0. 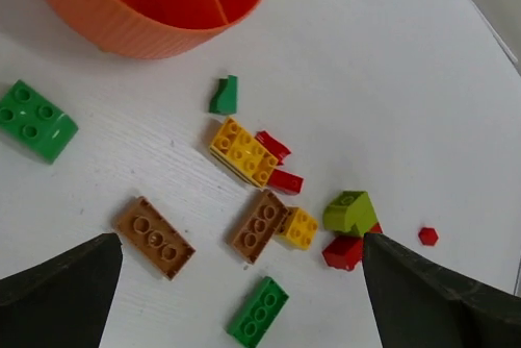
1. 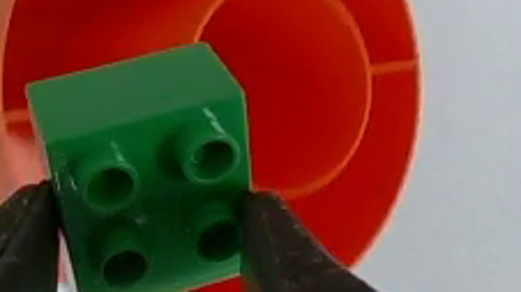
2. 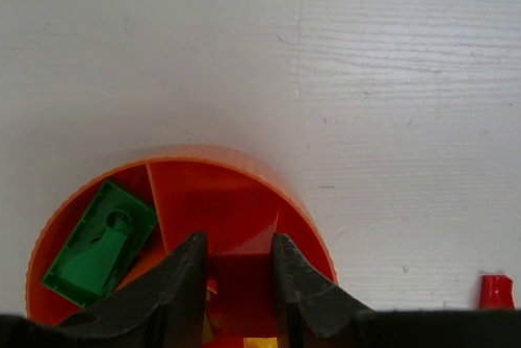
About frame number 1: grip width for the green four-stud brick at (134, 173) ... 31 millimetres.
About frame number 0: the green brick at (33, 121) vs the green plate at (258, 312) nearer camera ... The green brick.
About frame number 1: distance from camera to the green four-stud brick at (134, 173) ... 138 millimetres.
